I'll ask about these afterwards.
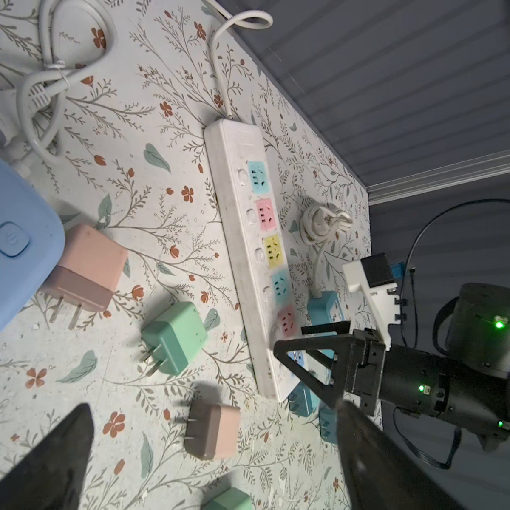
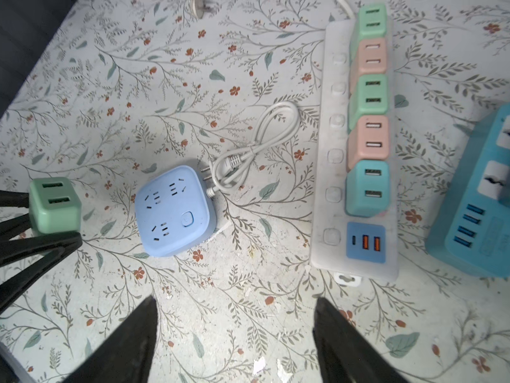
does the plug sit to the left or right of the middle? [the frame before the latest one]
left
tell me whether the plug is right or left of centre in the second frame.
left
